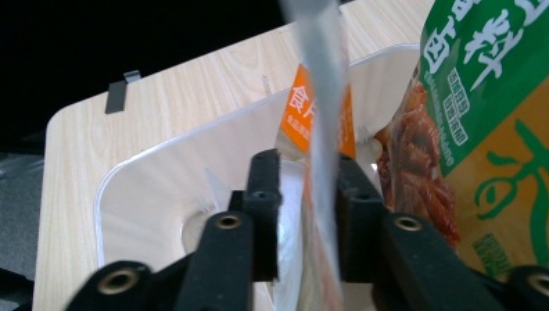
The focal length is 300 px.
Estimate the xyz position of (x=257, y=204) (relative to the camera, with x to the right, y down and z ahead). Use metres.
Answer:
(-0.004, 0.012, 0.076)

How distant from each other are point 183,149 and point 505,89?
0.17m

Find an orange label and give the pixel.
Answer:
(298, 113)

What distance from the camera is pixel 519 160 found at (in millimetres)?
100

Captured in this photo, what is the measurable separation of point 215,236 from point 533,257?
0.323 feet

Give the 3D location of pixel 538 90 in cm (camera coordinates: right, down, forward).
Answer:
(8.3, -2.0, 9.5)

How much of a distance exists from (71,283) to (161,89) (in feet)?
0.69

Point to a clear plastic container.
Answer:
[150, 178]

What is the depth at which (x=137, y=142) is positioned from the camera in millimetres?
313

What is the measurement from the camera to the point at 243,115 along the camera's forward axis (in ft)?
0.64

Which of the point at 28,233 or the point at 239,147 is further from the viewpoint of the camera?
the point at 28,233

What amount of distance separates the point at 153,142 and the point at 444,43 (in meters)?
0.27

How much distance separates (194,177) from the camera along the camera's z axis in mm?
226

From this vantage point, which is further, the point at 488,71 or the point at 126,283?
the point at 488,71

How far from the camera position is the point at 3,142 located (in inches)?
38.89

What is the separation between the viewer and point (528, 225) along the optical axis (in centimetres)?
9.6

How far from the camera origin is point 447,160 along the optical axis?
0.449 ft

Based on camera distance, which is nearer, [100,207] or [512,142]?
[512,142]

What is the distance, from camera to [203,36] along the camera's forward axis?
81.3 centimetres
